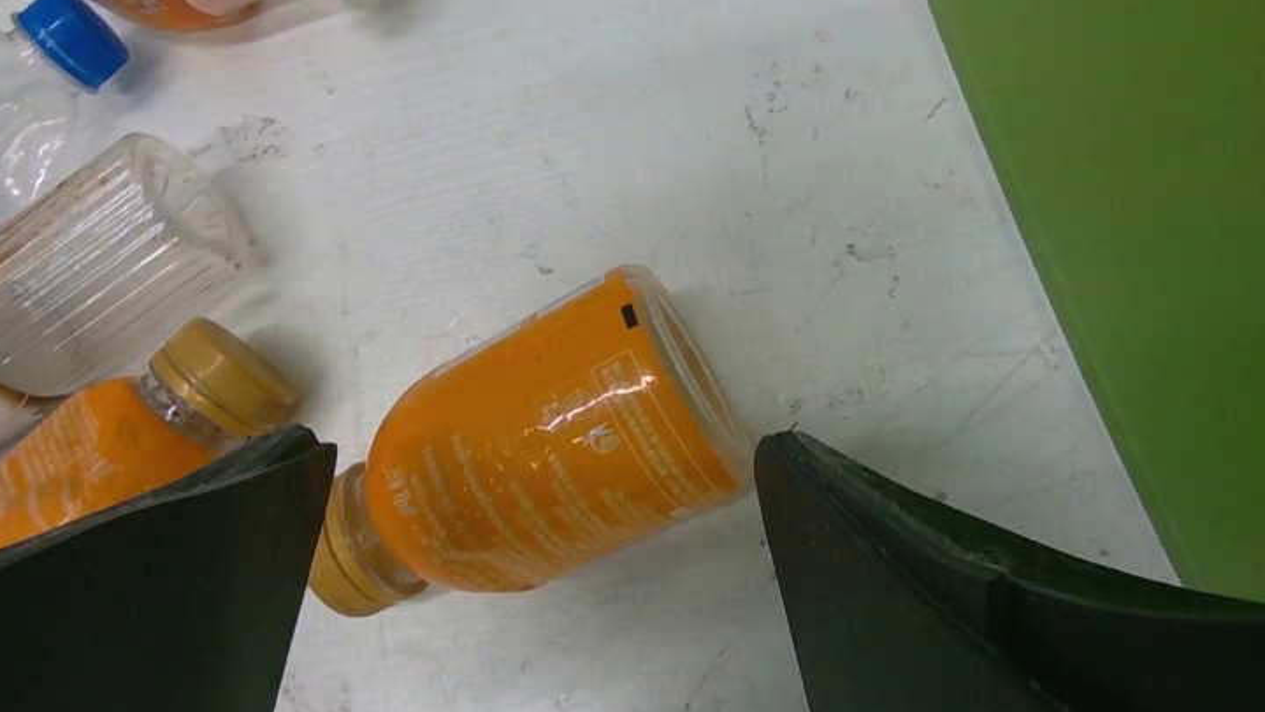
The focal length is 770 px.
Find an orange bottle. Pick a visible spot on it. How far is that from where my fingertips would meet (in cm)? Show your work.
Where the fingertips would meet: pixel (541, 444), depth: about 14.9 cm
Orange bottle: pixel (559, 443), depth: about 17.0 cm
Forward = object depth - fingertip depth = 17.0 - 14.9 = 2.1 cm
Right of the fingertips: about 0.4 cm
Down from the fingertips: about 0.2 cm
Total distance = sqrt(forward^2 + right^2 + down^2) = sqrt(2.1^2 + 0.4^2 + 0.2^2) = 2.1 cm
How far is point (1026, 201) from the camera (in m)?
0.21
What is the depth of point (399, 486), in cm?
18.4
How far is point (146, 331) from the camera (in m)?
0.23
